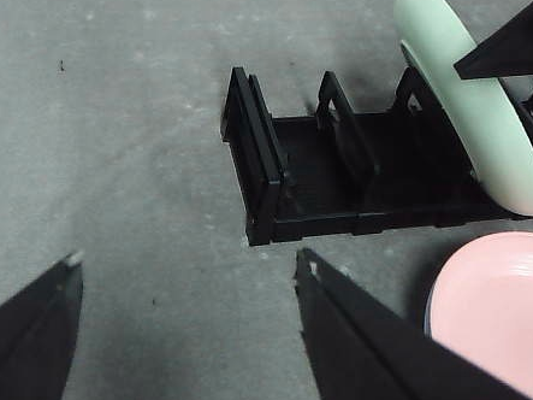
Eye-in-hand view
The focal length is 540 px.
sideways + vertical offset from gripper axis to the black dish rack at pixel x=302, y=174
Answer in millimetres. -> right 93 mm and down 119 mm
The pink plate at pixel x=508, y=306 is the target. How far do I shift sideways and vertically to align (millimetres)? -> right 230 mm and down 185 mm
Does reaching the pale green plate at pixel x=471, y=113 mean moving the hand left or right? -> right
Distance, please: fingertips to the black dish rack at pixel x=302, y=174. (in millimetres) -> 349 mm
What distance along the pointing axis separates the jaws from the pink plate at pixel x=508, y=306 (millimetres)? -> 227 mm
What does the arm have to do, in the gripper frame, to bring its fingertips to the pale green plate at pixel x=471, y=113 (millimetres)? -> right 174 mm, down 36 mm and forward 222 mm
